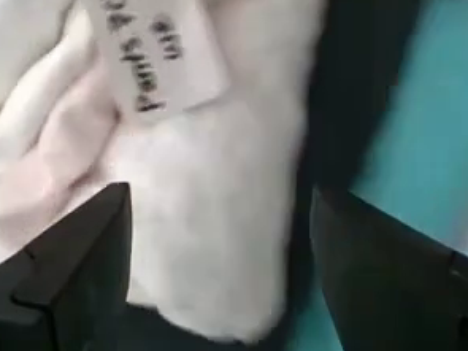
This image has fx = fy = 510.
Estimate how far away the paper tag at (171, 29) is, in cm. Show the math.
Real span ≈ 3.8 cm
Endpoints: (107, 53), (208, 16)
Apparent span = √((208 - 107)² + (53 - 16)²) = 108 px
Depth = focal length · real span / apparent span = 510 · 3.8 / 108 = 17.9 cm
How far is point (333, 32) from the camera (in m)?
0.216
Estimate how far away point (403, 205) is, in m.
0.191
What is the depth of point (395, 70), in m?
0.204
